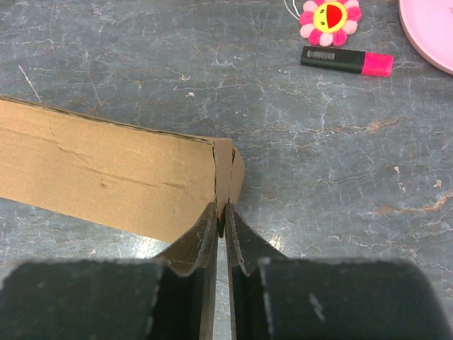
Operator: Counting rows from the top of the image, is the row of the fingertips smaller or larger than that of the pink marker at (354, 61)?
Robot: Larger
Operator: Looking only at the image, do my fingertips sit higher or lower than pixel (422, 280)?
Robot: Higher
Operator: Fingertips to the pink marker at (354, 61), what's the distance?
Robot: 28.1 centimeters
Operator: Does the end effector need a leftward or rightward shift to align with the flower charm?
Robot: Right
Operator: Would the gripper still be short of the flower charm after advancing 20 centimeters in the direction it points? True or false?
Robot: True
